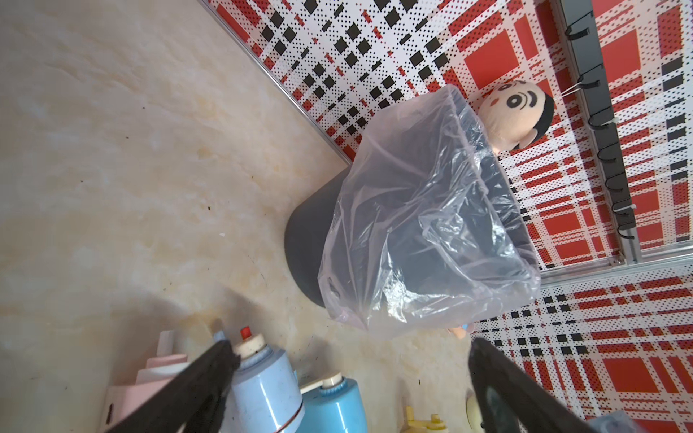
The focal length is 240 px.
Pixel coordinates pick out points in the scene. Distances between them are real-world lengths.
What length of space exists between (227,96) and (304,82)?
19.8cm

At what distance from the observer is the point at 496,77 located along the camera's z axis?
46.4 cm

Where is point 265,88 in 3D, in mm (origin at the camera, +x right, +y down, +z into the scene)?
(-165, -227, 473)

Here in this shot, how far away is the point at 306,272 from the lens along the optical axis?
35.3 cm

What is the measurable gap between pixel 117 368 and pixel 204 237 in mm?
135

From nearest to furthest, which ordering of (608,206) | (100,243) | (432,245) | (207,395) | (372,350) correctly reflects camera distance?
(207,395)
(432,245)
(100,243)
(372,350)
(608,206)

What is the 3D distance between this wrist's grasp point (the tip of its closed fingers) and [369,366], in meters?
0.389

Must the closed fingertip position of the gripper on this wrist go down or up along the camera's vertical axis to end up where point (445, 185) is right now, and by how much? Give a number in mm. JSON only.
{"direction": "up", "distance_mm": 72}

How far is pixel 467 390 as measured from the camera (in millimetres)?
658

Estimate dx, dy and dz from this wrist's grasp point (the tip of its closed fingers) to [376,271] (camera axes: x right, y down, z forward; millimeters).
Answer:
(23, -3, 121)

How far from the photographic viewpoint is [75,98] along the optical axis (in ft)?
0.831

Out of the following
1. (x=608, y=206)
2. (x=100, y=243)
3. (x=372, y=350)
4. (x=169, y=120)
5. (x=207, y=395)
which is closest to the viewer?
(x=207, y=395)

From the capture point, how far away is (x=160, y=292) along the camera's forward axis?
0.820 feet

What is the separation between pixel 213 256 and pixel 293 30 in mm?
427

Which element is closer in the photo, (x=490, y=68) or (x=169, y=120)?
(x=169, y=120)

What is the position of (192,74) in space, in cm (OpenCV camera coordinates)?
(-23.8, -19.7, 36.5)

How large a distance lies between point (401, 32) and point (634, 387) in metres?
0.911

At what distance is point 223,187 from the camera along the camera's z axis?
34.1cm

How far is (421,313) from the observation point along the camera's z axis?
0.217 metres

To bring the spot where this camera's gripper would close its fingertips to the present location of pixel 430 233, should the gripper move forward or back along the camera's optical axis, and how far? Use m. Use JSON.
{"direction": "forward", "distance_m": 0.107}

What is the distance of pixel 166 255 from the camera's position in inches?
10.41

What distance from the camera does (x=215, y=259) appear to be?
300 millimetres

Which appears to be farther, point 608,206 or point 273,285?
point 608,206

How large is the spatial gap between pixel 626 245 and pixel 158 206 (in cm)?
99.6

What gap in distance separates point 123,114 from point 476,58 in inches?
21.52

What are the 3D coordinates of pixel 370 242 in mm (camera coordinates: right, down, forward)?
(18, 24, 223)
